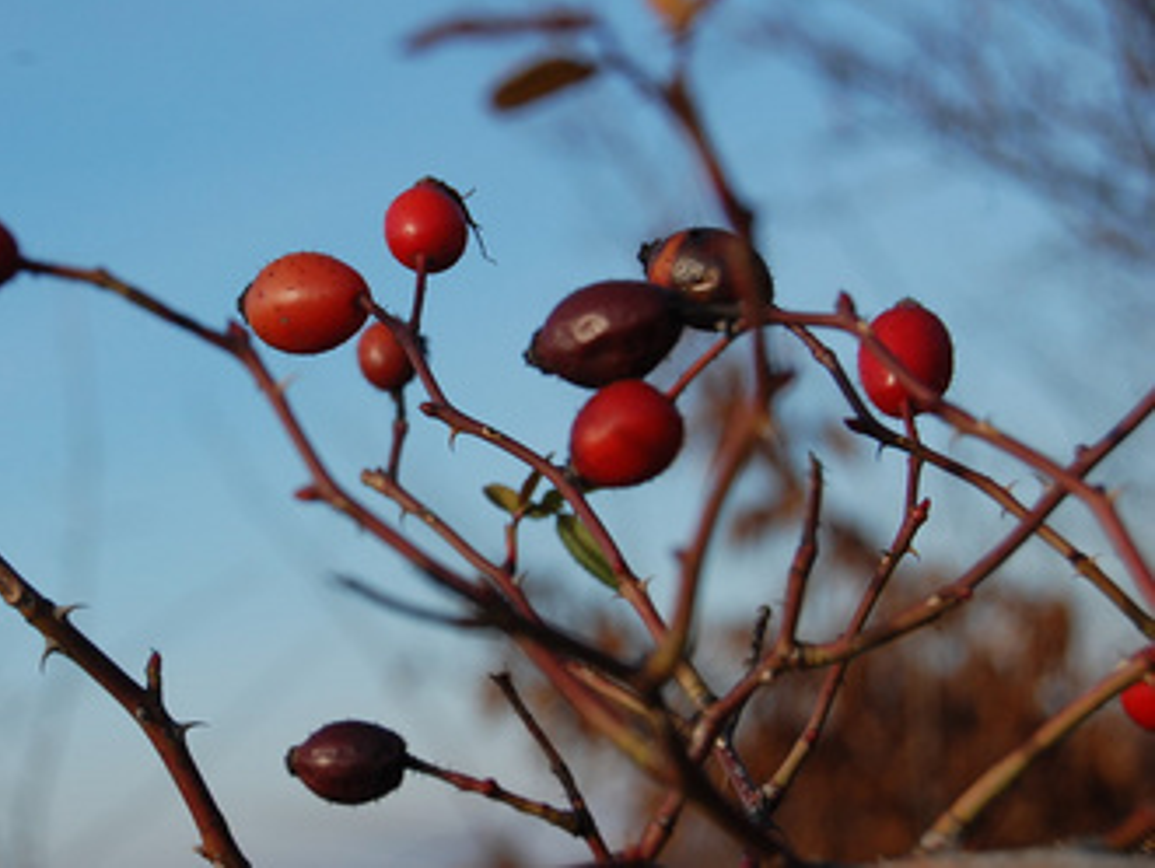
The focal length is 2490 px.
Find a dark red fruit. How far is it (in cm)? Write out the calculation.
Position in the image: (607, 334)
Opposite edges: (526, 358), (677, 313)
Span in pixels = √((677 − 526)² + (358 − 313)²) = 158 px
True span ≈ 1.8 cm
Depth = focal length × true span ÷ span in pixels = 2490 × 1.8 ÷ 158 = 28.4 cm
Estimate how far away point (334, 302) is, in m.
0.313
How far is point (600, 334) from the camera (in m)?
0.280
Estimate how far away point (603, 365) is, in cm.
28.3
